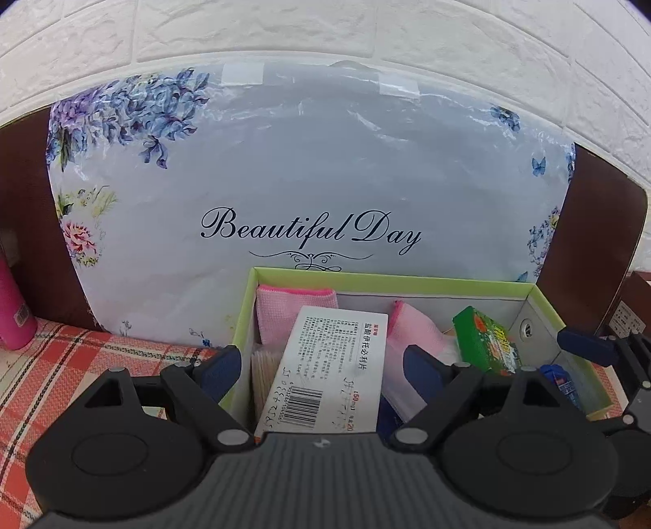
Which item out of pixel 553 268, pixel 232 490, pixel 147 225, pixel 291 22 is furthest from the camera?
pixel 553 268

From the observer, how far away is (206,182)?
0.204m

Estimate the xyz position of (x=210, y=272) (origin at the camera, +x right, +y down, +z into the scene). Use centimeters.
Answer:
(-9.4, -0.3, 24.6)

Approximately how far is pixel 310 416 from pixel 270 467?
0.383ft

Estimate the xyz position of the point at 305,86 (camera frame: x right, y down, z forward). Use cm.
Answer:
(-1.0, -12.6, 17.4)

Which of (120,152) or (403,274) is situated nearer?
(120,152)

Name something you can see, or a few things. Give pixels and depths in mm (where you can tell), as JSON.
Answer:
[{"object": "checked cloth", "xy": [61, 366]}, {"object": "white medicine carton", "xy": [329, 366], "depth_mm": 187}, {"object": "green-rimmed box", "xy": [390, 285], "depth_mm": 252}, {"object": "big flowered package", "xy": [305, 171], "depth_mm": 205}]

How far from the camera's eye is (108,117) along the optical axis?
169 mm

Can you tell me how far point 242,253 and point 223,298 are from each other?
2.07 inches

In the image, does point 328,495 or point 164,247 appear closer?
point 328,495

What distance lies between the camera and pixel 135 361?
25.4 centimetres

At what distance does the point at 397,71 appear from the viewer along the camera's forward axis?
0.185 meters

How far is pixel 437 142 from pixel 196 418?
22.0cm

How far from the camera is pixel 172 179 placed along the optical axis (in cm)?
20.0

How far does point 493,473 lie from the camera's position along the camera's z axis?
43 millimetres

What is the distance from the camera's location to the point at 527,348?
257mm

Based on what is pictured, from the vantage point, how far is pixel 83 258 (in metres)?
0.229

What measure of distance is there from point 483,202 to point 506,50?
0.145m
